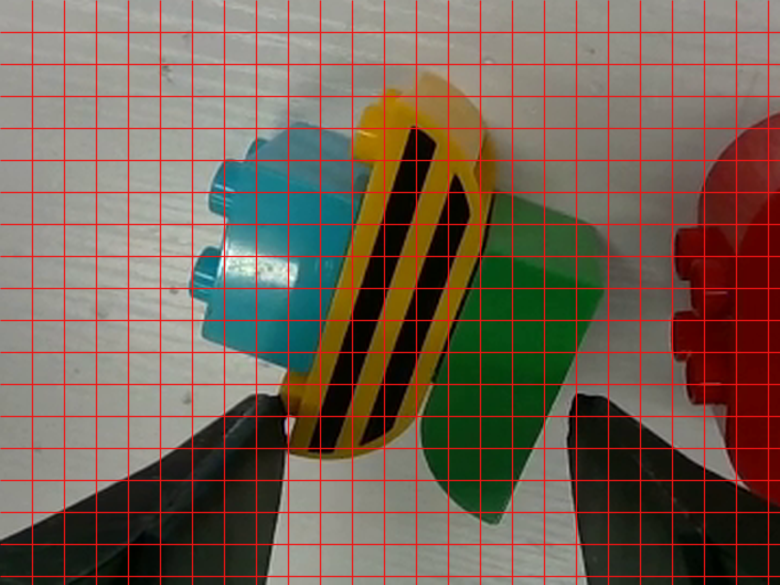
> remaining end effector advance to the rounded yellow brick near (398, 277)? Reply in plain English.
In the pointing direction, the distance still to close between the jaws and the rounded yellow brick near (398, 277) is 0.5 cm.
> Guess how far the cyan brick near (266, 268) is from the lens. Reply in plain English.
The camera is separated from the cyan brick near (266, 268) by 13.3 cm.
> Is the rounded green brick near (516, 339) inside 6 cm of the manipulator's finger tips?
yes
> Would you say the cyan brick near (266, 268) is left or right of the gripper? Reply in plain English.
With respect to the fingers, the cyan brick near (266, 268) is located on the left.
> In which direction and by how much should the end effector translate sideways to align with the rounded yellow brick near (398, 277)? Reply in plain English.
For the fingers to line up with the rounded yellow brick near (398, 277), the hand should shift 0.4 cm to the left.
